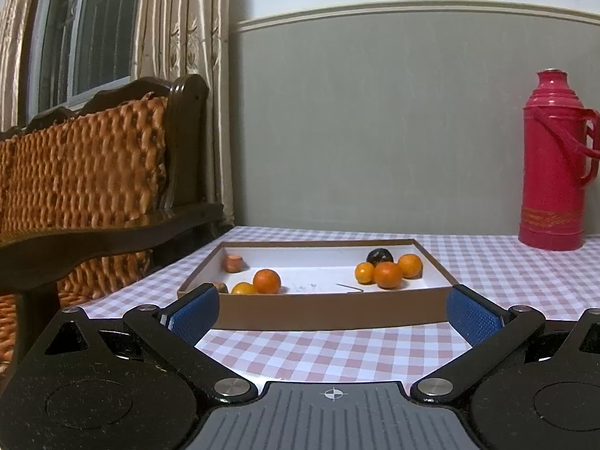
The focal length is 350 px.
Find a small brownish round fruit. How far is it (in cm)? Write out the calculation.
Location: (386, 275)
Endpoints: (373, 275), (402, 275)
Size in the image = 402 − 373 = 29 px
Real size ≈ 4.1 cm
Distance = focal length × real size ÷ size in the image = 350 × 4.1 ÷ 29 = 49.5 cm
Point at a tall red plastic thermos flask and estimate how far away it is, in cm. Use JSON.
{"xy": [556, 120], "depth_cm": 56.1}
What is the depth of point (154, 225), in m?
0.603
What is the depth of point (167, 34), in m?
0.818
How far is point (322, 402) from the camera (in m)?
0.056
